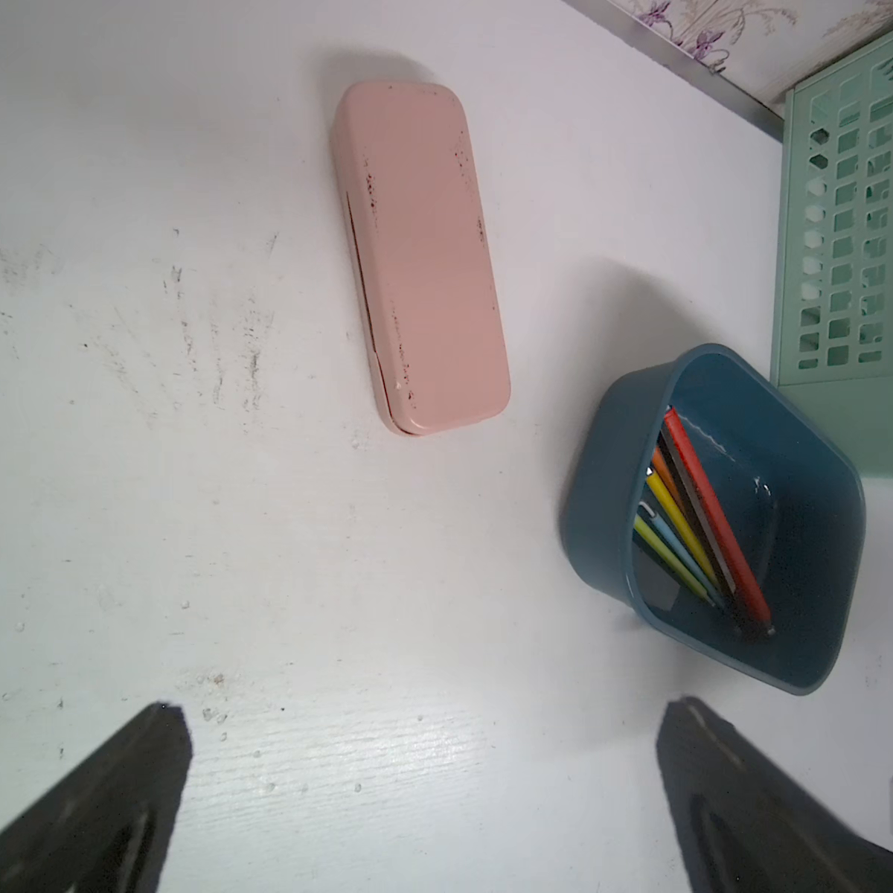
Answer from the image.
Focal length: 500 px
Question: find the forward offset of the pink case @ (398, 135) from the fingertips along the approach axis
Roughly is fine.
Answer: 22 centimeters.

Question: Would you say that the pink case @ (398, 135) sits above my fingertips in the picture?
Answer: Yes.

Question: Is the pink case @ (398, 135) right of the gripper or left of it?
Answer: Left.

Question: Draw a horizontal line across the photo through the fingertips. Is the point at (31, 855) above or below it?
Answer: The point at (31, 855) appears below the fingertips in the photo.

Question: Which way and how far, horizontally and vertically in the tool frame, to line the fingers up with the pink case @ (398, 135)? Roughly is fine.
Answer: Left by 1 centimeter, up by 10 centimeters.

